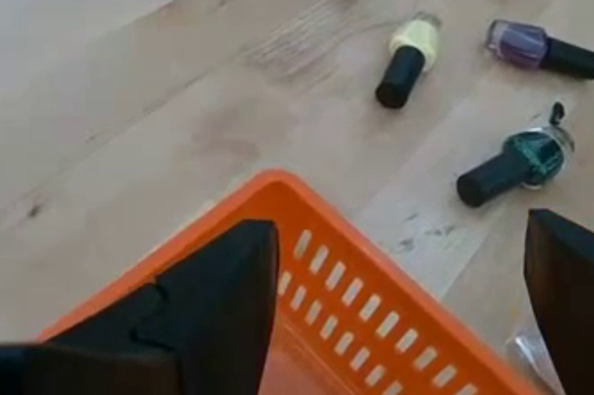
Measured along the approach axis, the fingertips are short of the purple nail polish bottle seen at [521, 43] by 0.208 meters.
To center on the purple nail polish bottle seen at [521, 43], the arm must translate right.
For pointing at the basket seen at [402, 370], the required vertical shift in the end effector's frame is down.
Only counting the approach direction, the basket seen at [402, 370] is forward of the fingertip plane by 0.042 meters.
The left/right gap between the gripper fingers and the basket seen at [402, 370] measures 0.007 meters right.
